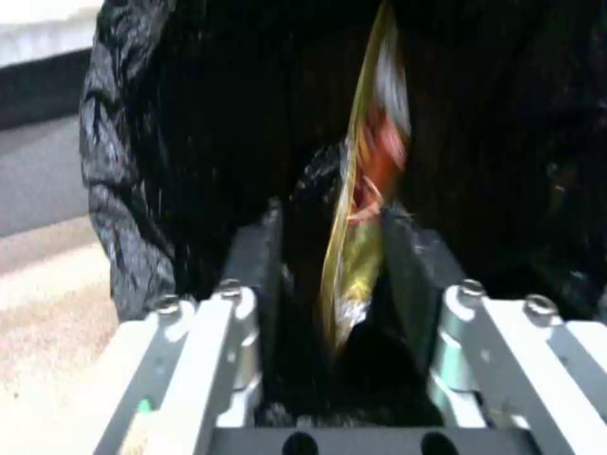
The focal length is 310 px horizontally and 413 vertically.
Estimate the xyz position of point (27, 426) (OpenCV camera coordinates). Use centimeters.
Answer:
(-37.3, 20.0, 41.4)

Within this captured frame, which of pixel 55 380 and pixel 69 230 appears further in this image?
pixel 69 230

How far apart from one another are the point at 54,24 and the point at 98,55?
0.34 metres

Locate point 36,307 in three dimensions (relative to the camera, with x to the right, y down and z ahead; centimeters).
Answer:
(-47.6, 10.5, 54.4)

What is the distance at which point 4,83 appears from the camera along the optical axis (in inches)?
18.61

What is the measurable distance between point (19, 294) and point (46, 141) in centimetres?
21.6

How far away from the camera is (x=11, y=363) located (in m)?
0.48

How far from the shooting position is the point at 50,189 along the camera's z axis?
23.78 inches

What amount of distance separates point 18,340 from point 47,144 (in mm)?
258

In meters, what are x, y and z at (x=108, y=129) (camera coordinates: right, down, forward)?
(-0.128, -0.049, 0.200)

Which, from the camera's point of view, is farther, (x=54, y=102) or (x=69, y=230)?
(x=69, y=230)

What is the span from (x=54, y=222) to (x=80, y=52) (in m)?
0.31

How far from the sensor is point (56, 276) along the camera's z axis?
584mm

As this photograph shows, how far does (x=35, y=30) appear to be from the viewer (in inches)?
16.84

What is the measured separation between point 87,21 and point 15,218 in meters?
0.38

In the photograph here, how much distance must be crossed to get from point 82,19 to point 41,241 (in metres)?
0.38

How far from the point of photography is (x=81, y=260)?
0.60m

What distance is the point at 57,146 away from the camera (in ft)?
1.84

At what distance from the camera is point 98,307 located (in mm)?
539

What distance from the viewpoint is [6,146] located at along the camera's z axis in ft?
1.75
